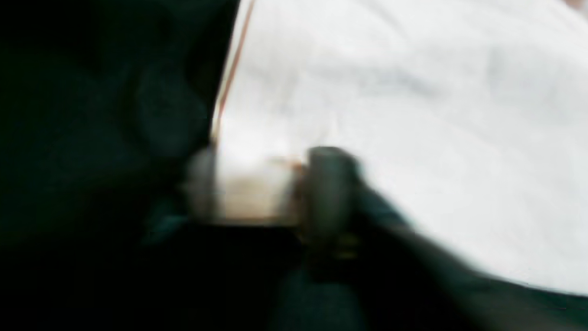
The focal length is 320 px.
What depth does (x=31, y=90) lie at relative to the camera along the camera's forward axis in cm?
10.6

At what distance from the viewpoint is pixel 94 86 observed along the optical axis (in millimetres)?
108

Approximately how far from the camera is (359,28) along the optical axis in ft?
0.406

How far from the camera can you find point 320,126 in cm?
11.4

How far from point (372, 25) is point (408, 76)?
0.023 meters

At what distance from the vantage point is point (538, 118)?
0.137 m

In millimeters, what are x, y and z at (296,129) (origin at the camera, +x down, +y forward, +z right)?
(-12, 111, 1)

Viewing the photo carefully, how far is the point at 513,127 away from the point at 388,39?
62 millimetres

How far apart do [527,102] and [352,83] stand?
7.5 centimetres

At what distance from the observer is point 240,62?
111 millimetres

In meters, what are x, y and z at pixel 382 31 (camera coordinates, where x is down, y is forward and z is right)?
(-0.050, 0.126, 0.033)

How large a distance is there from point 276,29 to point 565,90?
12.0 cm

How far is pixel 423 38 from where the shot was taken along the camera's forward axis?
0.423 feet

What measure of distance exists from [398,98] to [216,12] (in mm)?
75

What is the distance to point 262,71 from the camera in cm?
11.2

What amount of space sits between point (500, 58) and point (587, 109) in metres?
0.044

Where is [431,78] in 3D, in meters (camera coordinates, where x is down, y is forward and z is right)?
(-0.033, 0.127, 0.051)

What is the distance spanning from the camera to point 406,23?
13.0 centimetres
